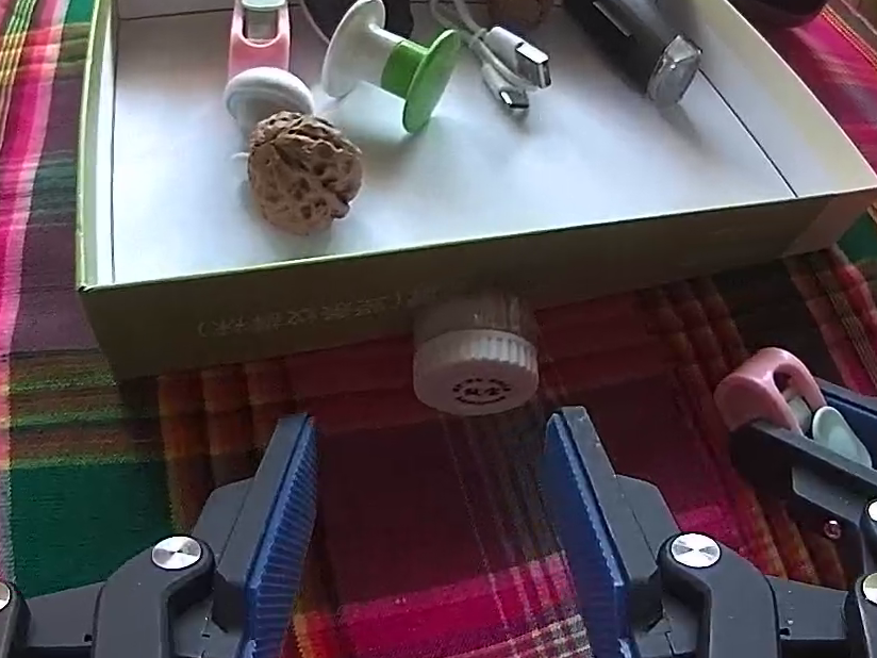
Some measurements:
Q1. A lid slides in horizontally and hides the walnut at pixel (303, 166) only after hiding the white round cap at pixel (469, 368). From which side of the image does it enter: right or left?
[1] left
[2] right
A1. 2

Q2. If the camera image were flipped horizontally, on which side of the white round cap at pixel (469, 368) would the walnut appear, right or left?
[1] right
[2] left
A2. 1

